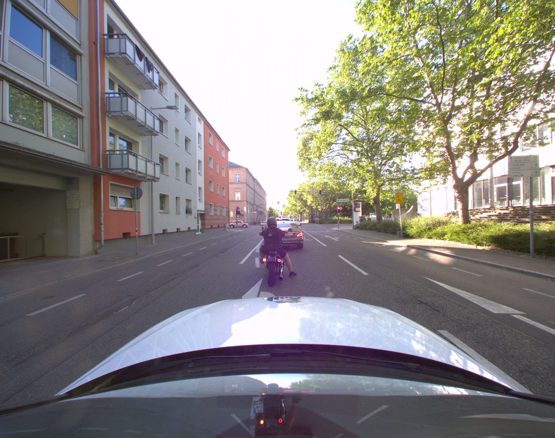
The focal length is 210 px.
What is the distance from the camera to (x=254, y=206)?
6073 cm

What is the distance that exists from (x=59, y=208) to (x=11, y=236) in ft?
6.67

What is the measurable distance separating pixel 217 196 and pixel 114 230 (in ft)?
53.5

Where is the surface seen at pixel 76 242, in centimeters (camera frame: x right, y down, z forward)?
(-875, 103, 886)

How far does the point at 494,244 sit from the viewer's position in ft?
28.9

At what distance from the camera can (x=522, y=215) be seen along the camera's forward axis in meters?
14.2

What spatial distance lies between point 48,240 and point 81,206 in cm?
214

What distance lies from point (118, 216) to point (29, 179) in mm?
3498

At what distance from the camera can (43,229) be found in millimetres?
9080

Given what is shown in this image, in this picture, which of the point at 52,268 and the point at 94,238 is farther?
the point at 94,238

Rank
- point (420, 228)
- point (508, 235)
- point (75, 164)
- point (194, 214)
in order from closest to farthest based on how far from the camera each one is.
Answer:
point (75, 164) < point (508, 235) < point (420, 228) < point (194, 214)

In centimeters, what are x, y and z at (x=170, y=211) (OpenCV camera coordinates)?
(-831, -45, 1553)

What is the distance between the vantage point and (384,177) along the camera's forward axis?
2181 centimetres

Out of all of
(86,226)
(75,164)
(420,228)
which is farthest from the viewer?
(420,228)

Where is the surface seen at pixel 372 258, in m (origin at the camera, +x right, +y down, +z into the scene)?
(3.46, 1.54, 7.89)

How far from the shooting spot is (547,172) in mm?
17853

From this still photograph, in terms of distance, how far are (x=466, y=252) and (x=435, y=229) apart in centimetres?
386

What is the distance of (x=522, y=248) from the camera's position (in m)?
7.69

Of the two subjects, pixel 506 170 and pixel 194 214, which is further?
pixel 194 214

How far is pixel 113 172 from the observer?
997 cm

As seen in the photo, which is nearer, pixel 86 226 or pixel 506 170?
pixel 506 170

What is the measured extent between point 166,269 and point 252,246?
560 cm

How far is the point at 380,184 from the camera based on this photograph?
68.1 feet
